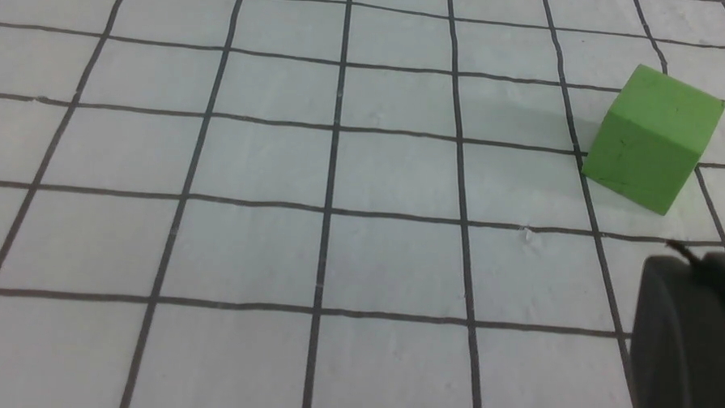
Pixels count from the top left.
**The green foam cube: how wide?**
34mm

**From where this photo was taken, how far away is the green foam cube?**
256mm

